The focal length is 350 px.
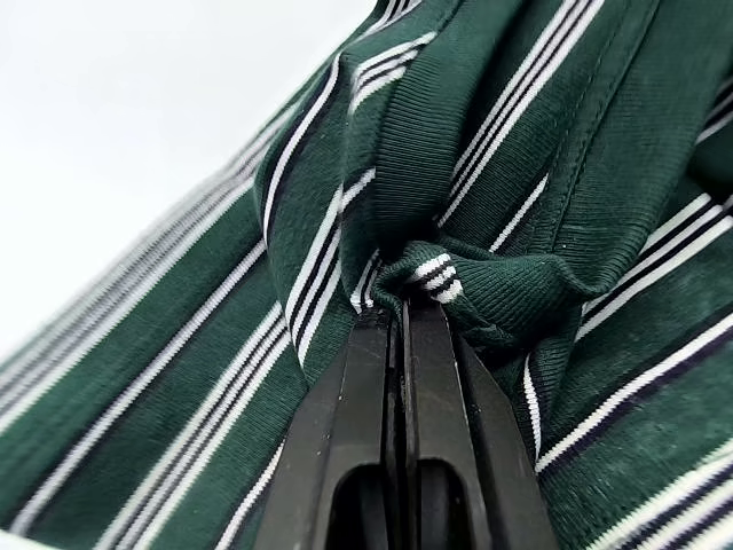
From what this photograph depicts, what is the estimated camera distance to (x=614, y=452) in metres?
0.074

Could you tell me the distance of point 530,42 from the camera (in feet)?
0.321

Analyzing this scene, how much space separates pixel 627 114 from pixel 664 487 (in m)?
0.088

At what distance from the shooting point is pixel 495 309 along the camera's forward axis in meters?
0.081

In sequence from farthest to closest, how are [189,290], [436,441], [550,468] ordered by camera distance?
[189,290]
[550,468]
[436,441]

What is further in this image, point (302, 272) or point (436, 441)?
point (302, 272)

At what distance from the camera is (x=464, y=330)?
0.083 m

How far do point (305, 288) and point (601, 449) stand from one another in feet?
0.268

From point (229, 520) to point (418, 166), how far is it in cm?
10.3

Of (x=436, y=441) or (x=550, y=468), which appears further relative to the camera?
(x=550, y=468)

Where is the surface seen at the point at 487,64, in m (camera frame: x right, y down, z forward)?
(0.030, -0.064, 0.096)

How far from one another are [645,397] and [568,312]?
0.97 inches

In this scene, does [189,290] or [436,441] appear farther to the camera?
[189,290]

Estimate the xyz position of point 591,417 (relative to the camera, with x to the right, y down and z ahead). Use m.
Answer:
(0.049, 0.028, 0.081)

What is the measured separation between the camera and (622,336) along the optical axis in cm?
8.8

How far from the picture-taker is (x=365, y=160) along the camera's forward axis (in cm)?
8.7

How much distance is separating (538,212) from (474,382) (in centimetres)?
5.9

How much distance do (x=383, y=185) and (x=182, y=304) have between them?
0.072 m

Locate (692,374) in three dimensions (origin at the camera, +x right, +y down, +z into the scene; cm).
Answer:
(6.9, 1.8, 7.7)

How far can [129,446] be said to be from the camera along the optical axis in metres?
0.096

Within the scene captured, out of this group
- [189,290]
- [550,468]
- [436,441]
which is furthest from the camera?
[189,290]

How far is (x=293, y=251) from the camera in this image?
101 mm

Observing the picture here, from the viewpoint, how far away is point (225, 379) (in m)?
0.102
